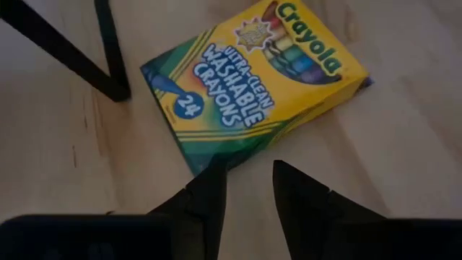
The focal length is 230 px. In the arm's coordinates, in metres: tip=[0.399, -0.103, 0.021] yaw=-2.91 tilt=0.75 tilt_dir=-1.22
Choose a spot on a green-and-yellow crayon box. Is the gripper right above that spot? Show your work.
Green-and-yellow crayon box: at (265, 71)
Where the gripper would land: (255, 179)
Gap right in the image ~ 0.008 m
Gap up in the image ~ 0.052 m
Image right, in the arm's axes = (cos(yaw), sin(yaw)) = (cos(-2.91), sin(-2.91)) = (-0.973, -0.230)
Image up, in the arm's axes = (-sin(yaw), cos(yaw)) = (0.230, -0.973)
Move = gap right * image right + gap up * image up = 0.008 * (-0.973, -0.230) + 0.052 * (0.230, -0.973) = (0.004, -0.052) m
Target = tip + move = (0.399, -0.103) + (0.004, -0.052) = (0.403, -0.155) m
Distance to move = sqrt(0.004**2 + (-0.052)**2) = 0.052 m
Lined up (within 0.02 m)? 0.052 >= 0.02, so no
